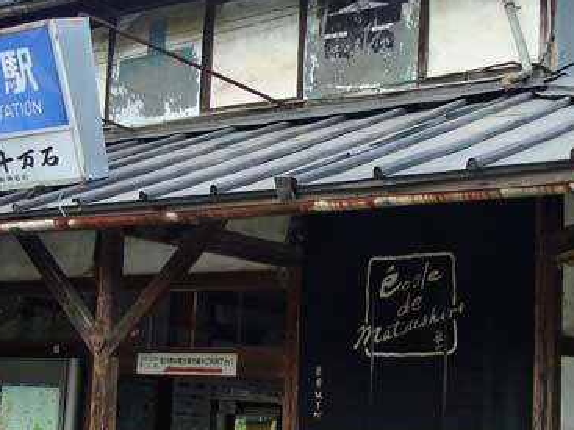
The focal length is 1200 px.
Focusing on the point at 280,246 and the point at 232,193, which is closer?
the point at 232,193

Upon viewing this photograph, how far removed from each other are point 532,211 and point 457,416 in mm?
1403

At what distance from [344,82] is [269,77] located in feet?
2.52

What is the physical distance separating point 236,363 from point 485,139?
305cm

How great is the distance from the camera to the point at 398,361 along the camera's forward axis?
26.8 feet

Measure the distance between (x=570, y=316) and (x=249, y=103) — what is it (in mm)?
3339

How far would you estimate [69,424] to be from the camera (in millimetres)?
9977

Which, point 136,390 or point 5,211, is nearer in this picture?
point 5,211

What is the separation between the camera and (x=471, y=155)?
626 cm

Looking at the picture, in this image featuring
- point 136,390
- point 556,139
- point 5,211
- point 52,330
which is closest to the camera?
point 556,139

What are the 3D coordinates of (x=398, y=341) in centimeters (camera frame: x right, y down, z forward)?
(75, 86, 817)

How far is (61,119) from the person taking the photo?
791cm

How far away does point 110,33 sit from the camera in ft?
36.9

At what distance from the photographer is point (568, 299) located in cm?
811

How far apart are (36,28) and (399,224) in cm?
278

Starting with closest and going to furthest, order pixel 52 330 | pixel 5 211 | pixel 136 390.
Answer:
pixel 5 211
pixel 52 330
pixel 136 390

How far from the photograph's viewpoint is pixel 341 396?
27.5ft

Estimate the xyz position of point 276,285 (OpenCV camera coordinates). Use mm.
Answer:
(-83, 522, 8910)

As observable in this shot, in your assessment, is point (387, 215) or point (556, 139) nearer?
point (556, 139)

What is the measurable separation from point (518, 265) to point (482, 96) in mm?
1443

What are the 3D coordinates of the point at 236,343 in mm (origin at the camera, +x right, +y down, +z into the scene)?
(-397, 1016, 9481)

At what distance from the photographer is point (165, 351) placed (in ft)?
30.8

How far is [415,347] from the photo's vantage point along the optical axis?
8.08 meters
